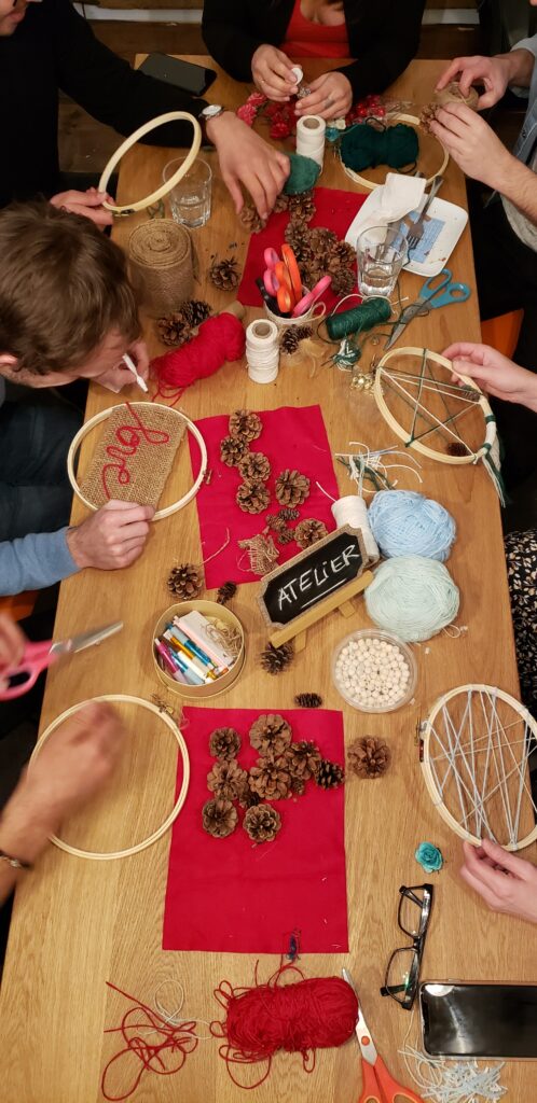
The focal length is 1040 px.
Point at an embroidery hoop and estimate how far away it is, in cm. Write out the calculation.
Location: (178, 801)
Edge pixels: (121, 694), (125, 857)
Apparent size = sqrt((125 - 121)**2 + (857 - 694)**2) = 163 px
Actual size ~ 18.7 cm
Distance = focal length * actual size / apparent size = 1040 * 18.7 / 163 = 119.3 cm
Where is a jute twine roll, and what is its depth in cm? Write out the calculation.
Location: (163, 264)
Edge pixels: (155, 220), (169, 312)
Apparent size = sqrt((169 - 155)**2 + (312 - 220)**2) = 93 px
Actual size ~ 12.9 cm
Distance = focal length * actual size / apparent size = 1040 * 12.9 / 93 = 144.3 cm
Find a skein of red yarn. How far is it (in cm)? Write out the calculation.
Location: (284, 1019)
Edge pixels: (214, 1034), (357, 1004)
Apparent size = sqrt((357 - 214)**2 + (1034 - 1004)**2) = 146 px
Actual size ~ 15.6 cm
Distance = focal length * actual size / apparent size = 1040 * 15.6 / 146 = 111.1 cm
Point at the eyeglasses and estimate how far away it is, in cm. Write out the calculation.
Location: (413, 953)
Edge pixels: (401, 1006), (420, 884)
Apparent size = sqrt((420 - 401)**2 + (1006 - 884)**2) = 123 px
Actual size ~ 13.6 cm
Distance = focal length * actual size / apparent size = 1040 * 13.6 / 123 = 115.0 cm
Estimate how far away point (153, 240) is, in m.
1.423
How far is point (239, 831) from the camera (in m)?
1.204
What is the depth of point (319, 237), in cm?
153.4
